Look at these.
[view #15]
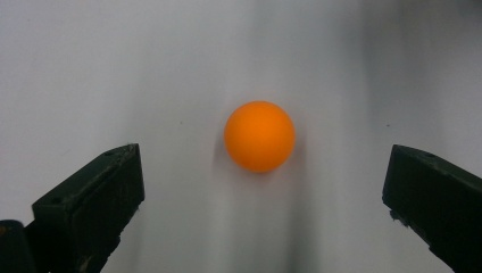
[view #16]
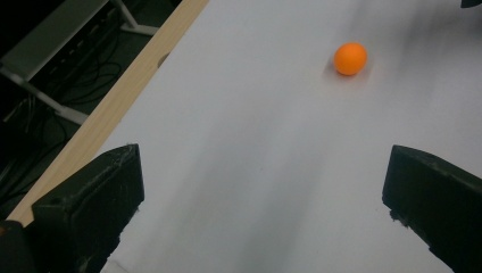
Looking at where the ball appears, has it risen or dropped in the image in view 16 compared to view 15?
risen
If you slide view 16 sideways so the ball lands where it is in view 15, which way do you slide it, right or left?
left
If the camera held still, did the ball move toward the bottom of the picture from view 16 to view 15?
yes
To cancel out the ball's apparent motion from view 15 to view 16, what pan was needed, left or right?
right
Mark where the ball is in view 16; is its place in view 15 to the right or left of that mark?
left
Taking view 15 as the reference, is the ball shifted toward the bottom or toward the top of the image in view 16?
toward the top
